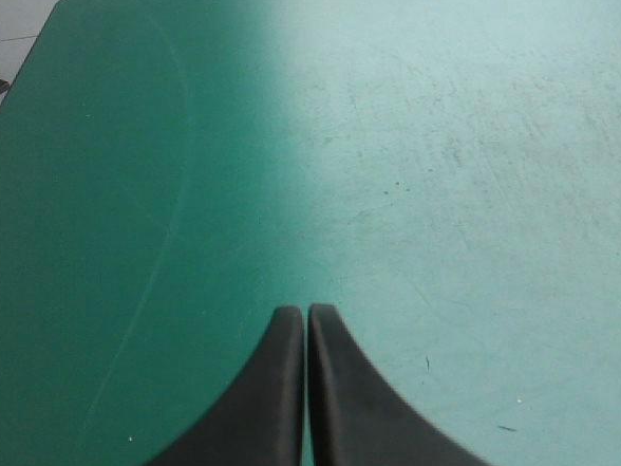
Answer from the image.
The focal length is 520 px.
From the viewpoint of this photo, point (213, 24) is 58cm away.
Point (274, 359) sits 9cm from the camera.
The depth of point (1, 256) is 38cm.
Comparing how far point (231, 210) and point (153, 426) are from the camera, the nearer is point (153, 426).
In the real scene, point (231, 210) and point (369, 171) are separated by 11cm, point to point.
